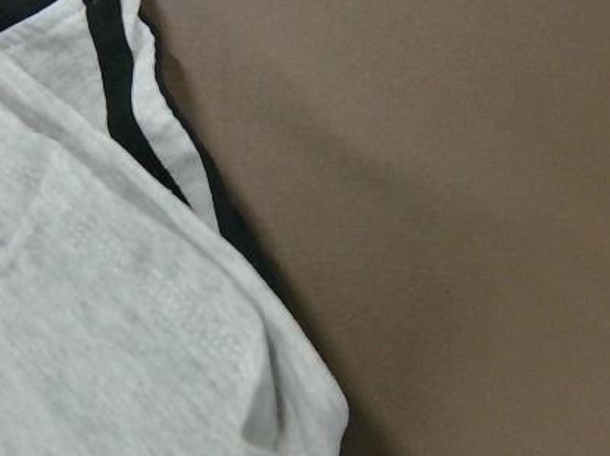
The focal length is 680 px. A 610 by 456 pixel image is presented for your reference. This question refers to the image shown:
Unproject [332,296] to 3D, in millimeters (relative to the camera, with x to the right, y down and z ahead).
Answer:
(8, 20, 199)

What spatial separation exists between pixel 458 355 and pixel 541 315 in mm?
25

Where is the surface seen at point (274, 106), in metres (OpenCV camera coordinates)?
(-0.009, -0.036, 0.202)

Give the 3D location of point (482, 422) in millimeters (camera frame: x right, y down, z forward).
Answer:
(49, 54, 195)

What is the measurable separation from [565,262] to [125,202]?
126 mm

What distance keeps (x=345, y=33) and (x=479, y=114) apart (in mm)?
45

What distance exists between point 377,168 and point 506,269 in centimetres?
4.5

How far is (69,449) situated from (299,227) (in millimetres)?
95

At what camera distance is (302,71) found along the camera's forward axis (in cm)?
20.1

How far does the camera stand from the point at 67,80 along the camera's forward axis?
0.666 feet

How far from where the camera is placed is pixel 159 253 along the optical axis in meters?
0.20

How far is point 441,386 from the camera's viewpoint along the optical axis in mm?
196

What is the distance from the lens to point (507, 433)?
0.639 ft

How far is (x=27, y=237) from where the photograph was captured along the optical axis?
0.671 feet

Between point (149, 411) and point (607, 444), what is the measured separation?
12.6 centimetres

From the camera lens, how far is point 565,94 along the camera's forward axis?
0.638ft

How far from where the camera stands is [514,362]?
0.20 metres

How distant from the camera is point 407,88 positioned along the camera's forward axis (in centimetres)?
19.9
